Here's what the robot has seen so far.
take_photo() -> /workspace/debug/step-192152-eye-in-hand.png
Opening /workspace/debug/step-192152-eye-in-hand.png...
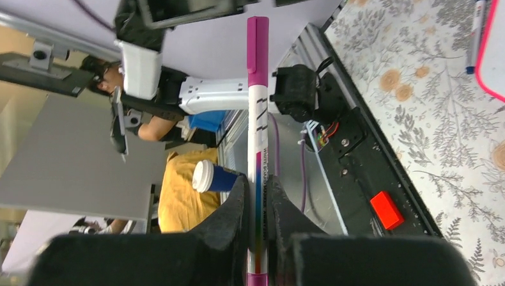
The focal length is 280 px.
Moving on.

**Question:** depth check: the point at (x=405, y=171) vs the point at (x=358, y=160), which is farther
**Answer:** the point at (x=358, y=160)

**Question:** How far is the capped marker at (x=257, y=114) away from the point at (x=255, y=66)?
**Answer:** 2.5 centimeters

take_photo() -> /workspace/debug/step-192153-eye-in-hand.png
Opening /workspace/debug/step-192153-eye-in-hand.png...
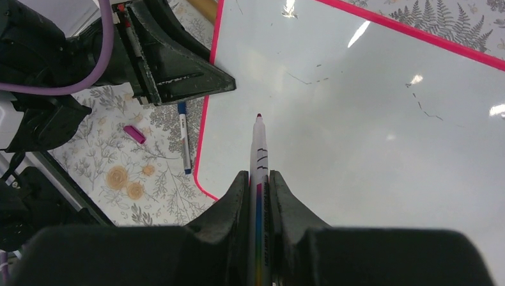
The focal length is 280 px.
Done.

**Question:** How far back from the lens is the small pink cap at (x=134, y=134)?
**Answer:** 47.0 centimeters

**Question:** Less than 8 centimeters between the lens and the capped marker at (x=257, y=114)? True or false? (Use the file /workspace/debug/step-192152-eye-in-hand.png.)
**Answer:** false

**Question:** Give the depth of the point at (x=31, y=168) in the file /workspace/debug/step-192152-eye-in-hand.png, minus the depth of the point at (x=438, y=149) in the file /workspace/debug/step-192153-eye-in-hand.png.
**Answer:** 169.4 centimeters

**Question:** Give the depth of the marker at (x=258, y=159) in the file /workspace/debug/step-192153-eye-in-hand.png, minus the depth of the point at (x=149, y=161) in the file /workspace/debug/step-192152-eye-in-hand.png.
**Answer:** -213.0 centimeters

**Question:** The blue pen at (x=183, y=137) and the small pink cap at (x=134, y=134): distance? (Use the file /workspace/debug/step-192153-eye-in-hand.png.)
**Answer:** 8.9 centimeters

